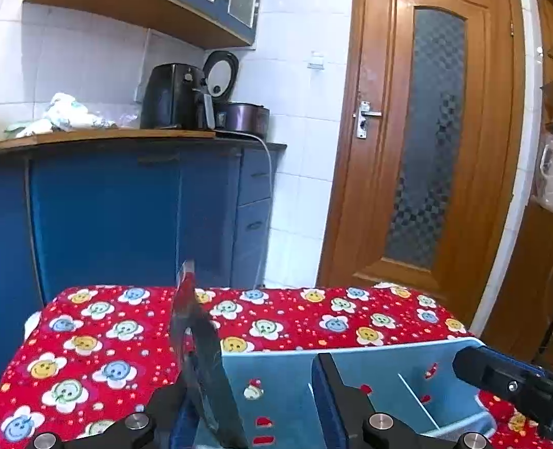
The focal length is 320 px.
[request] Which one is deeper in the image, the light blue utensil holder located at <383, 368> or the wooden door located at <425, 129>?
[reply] the wooden door
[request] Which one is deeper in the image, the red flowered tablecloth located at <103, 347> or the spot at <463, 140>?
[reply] the spot at <463, 140>
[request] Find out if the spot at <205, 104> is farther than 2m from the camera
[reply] no
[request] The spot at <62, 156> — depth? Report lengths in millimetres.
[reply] 511mm
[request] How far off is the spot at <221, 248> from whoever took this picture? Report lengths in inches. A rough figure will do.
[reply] 48in
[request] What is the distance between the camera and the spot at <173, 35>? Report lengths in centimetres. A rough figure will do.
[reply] 130cm
